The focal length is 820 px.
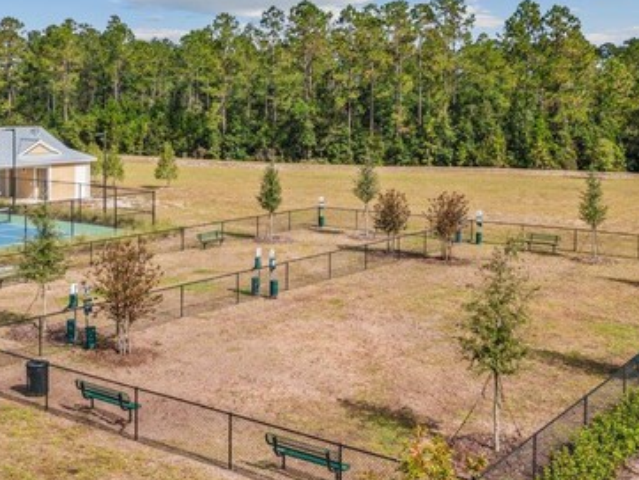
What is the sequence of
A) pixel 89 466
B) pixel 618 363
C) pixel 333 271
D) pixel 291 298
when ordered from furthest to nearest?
pixel 333 271, pixel 291 298, pixel 618 363, pixel 89 466

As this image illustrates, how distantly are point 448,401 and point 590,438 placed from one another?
16.5 ft

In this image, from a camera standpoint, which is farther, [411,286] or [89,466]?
[411,286]

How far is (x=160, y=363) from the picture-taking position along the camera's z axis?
76.5 ft

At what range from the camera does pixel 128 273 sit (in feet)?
77.5

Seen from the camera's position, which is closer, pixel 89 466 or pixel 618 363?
pixel 89 466

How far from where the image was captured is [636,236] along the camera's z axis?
4723cm

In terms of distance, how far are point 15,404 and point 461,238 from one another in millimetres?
33612

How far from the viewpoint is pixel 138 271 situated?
937 inches

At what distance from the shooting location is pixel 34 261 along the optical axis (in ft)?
85.9

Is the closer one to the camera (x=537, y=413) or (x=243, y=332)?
(x=537, y=413)

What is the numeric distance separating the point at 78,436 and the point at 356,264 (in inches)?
938

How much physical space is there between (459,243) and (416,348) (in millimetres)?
22591

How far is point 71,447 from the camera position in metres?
17.1

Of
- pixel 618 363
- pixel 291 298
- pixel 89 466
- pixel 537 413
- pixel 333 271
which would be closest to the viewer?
pixel 89 466

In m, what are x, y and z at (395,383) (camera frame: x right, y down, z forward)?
(2.03, 3.87, 22.52)

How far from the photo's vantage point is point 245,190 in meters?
71.9

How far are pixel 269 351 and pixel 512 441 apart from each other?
875 cm

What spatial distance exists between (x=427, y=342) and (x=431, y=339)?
1.49 feet

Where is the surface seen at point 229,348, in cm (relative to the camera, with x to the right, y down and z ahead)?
(-279, 332, 2526)

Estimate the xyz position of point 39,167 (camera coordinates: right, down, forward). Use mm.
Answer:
(-19911, -5155, 57315)

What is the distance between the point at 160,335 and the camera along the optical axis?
86.6 feet

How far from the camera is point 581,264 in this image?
41.9m
